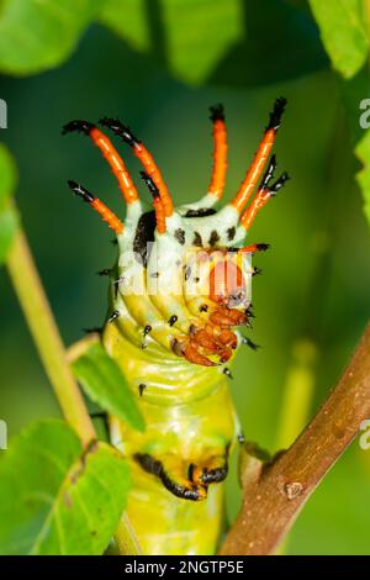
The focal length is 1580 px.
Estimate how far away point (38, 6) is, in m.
0.254
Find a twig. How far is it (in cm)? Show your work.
Pixel: (56, 358)
Edges: (16, 235), (130, 553)
Span in pixels = sqrt((130 - 16)^2 + (553 - 235)^2) = 338 px
Actual span ≈ 5.5 cm
Depth = focal length * actual span / span in pixels = 1580 * 5.5 / 338 = 25.7 cm
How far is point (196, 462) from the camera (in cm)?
34.0
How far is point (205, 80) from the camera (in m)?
0.354
